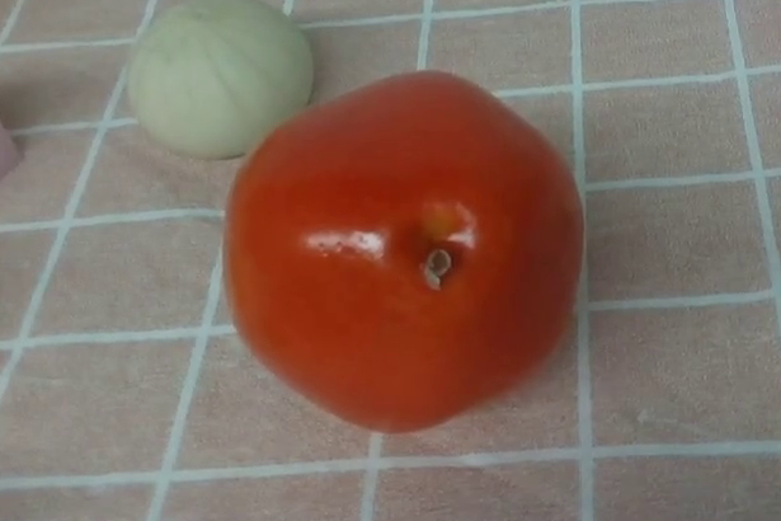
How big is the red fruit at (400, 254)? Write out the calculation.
Physical size ≈ 7.8 cm
Opposite edges: (235, 321), (574, 186)
Size in the image = √((574 - 235)² + (321 - 186)²) = 365 px
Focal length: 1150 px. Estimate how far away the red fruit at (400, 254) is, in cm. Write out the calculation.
Depth = focal length · physical size / size in the image = 1150 · 7.8 / 365 = 24.6 cm
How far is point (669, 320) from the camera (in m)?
0.284
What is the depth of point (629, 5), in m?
0.368
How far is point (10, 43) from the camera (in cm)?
39.6
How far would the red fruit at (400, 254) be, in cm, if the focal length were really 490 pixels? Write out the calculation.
Depth = focal length · physical size / size in the image = 490 · 7.8 / 365 = 10.5 cm
